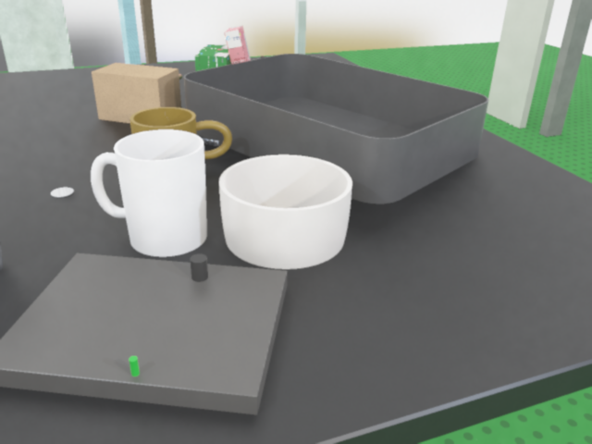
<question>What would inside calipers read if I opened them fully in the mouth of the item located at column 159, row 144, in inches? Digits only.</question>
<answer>2.9</answer>
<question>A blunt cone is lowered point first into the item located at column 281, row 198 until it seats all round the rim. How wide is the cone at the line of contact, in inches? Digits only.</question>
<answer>4.5</answer>
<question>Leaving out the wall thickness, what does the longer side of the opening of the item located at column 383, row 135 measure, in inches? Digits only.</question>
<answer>14.3</answer>
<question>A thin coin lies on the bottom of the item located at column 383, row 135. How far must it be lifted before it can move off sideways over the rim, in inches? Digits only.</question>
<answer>2.9</answer>
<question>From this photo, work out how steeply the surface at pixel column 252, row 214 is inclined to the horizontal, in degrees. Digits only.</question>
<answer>90</answer>
